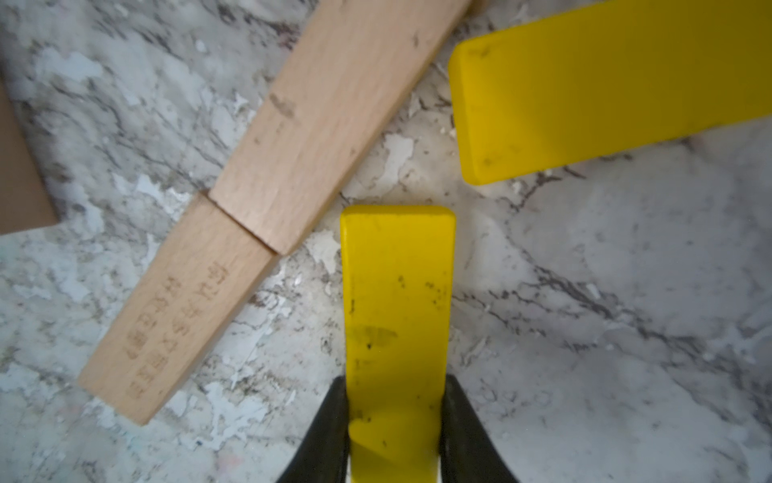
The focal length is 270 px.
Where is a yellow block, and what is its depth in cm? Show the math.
Location: (395, 240)
Endpoints: (346, 344), (446, 344)
Span in the image = 446 - 346 = 100 px
True span ≈ 2.8 cm
Depth = focal length · true span / span in the image = 270 · 2.8 / 100 = 7.6 cm
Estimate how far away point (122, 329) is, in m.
0.079
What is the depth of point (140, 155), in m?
0.081
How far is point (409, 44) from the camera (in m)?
0.061
